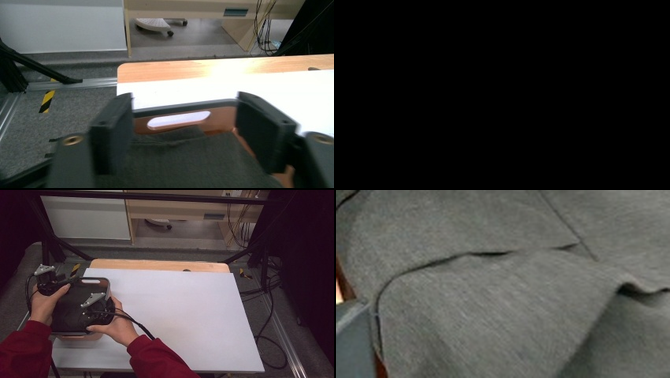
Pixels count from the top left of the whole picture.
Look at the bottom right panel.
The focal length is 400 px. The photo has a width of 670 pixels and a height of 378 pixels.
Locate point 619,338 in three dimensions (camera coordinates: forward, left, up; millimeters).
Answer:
(145, -42, -20)

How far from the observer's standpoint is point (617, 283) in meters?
0.117

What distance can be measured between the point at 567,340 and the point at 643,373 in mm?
50

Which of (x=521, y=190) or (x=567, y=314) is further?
(x=521, y=190)

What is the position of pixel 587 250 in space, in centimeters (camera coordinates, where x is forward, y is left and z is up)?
(18.6, -3.9, 1.6)

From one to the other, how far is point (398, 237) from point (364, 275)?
0.018 m

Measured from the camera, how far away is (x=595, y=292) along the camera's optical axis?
0.115 metres

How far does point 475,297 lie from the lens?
119 mm

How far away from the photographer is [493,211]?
172 mm

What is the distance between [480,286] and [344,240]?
0.224 feet

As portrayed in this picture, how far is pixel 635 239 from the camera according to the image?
0.198 meters

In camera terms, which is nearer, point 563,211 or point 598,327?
point 598,327

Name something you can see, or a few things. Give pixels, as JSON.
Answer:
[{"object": "cloth", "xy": [530, 253]}]

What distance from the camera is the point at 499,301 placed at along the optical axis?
116mm

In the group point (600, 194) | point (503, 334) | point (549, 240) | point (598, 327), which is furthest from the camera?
point (600, 194)

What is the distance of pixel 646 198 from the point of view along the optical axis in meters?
0.210

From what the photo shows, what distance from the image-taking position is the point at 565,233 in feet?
0.609
